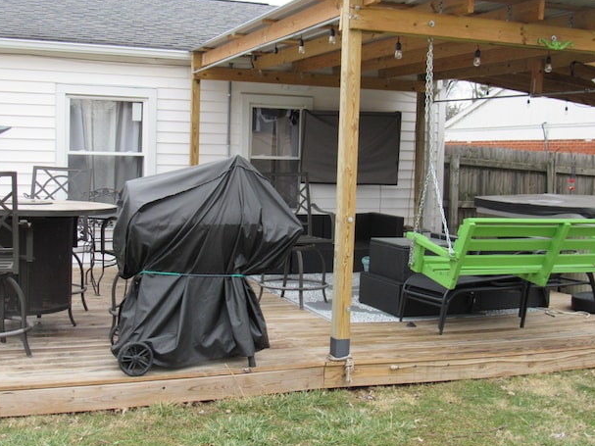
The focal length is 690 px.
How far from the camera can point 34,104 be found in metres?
7.20

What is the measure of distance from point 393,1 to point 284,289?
2278mm

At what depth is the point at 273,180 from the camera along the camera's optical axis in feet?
25.3

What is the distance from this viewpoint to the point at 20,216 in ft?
13.4

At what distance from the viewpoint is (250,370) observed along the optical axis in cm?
399

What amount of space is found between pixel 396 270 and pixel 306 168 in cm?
301

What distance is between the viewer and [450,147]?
10.7 m

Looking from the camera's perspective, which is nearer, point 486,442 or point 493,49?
point 486,442

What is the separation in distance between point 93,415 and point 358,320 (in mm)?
2363

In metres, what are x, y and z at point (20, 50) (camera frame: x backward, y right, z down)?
(-7.03, -2.81, -1.75)

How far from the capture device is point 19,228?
424cm

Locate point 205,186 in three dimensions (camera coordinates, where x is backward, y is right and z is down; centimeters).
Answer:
(-403, -54, -21)

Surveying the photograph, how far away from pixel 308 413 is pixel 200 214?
4.15 ft

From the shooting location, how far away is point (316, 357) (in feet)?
14.1

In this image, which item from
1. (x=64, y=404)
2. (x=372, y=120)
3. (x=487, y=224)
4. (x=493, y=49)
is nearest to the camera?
(x=64, y=404)

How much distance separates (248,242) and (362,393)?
1.20 metres

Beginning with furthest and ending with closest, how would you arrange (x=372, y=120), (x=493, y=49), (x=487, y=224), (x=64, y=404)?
(x=372, y=120) → (x=493, y=49) → (x=487, y=224) → (x=64, y=404)

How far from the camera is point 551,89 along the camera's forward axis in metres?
9.22

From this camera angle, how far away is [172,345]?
12.5 feet

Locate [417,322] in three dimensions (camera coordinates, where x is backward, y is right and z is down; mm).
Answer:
(-5400, 929, 777)

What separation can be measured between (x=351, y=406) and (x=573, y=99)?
663cm
